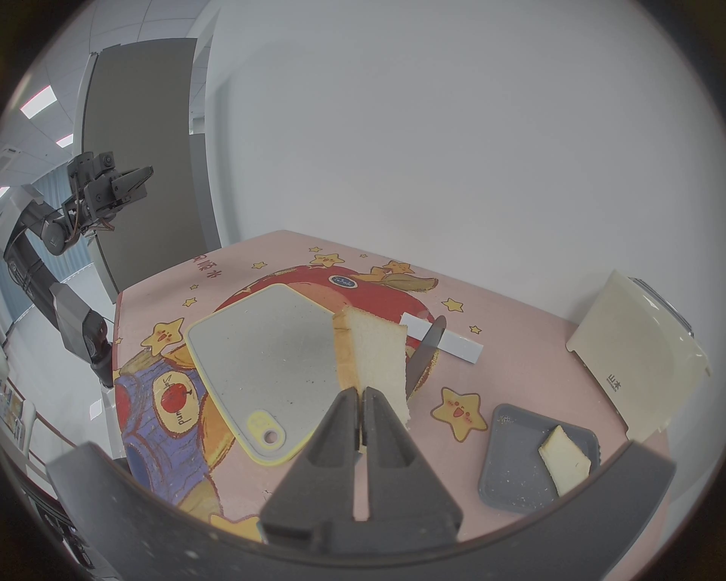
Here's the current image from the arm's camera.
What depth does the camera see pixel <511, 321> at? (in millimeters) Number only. 290
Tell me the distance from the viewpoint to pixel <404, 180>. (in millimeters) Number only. 400
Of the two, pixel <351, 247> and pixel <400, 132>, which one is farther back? pixel <351, 247>
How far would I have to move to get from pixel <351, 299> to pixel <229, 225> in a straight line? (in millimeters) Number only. 1113
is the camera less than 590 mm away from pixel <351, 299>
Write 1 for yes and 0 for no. 1
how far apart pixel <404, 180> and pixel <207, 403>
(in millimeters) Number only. 509
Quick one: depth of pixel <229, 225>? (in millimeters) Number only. 1009
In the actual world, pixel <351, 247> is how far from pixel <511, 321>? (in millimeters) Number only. 404
